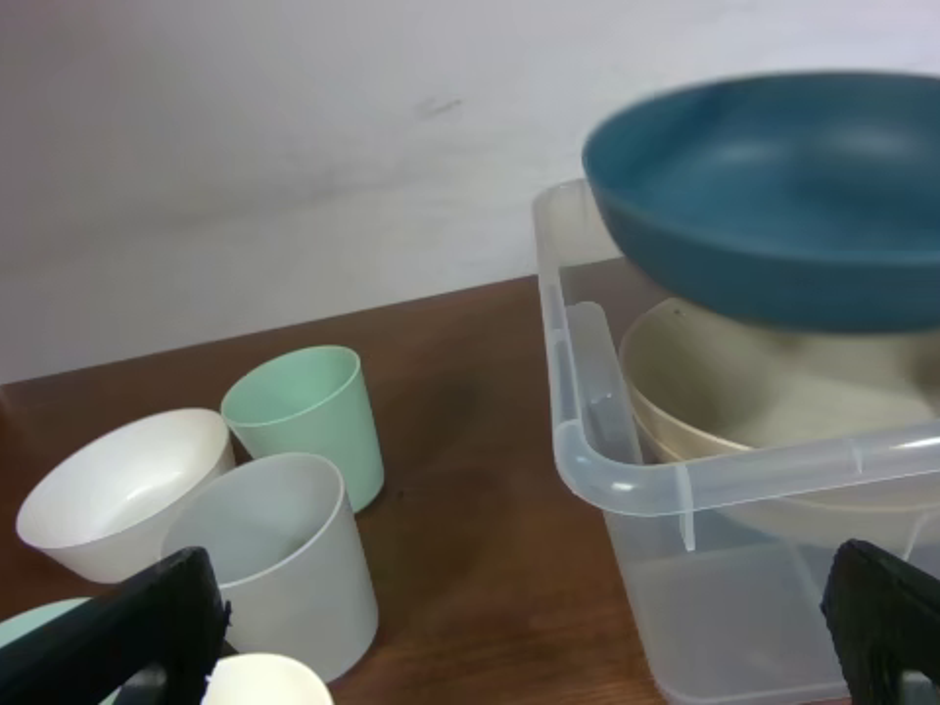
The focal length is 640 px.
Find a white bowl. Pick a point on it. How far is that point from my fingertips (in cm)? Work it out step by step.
Where the fingertips would meet: at (525, 579), depth ≈ 9.5 cm
White bowl: at (94, 517), depth ≈ 39.3 cm
Ahead = object depth - fingertip depth = 39.3 - 9.5 = 29.8 cm
Right of the fingertips ≈ -27.2 cm
Down from the fingertips ≈ 6.9 cm
Distance = sqrt(ahead^2 + right^2 + down^2) = sqrt(29.8^2 + (-27.2)^2 + 6.9^2) = 40.9 cm
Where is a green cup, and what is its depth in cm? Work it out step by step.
Location: (286, 423)
Edges: (248, 448), (372, 420)
Size in the image = sqrt((372 - 248)^2 + (448 - 420)^2) = 127 px
Actual size ≈ 6.6 cm
Depth = focal length * actual size / size in the image = 640 * 6.6 / 127 = 33.3 cm
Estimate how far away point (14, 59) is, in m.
0.512
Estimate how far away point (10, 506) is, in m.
0.450
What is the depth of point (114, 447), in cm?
40.8
